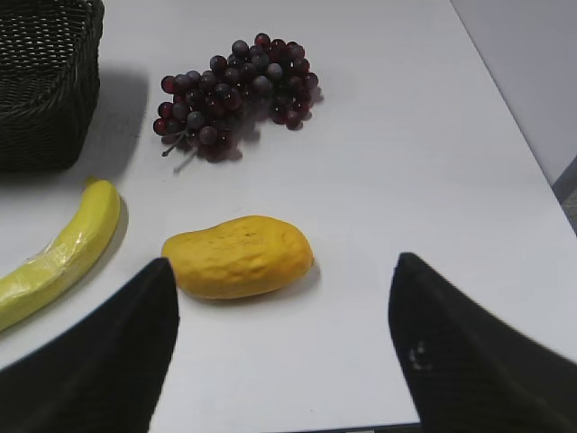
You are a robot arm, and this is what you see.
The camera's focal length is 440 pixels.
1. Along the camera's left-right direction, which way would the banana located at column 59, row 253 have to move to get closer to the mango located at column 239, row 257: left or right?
right
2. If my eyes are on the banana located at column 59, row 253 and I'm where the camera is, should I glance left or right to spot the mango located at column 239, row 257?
right
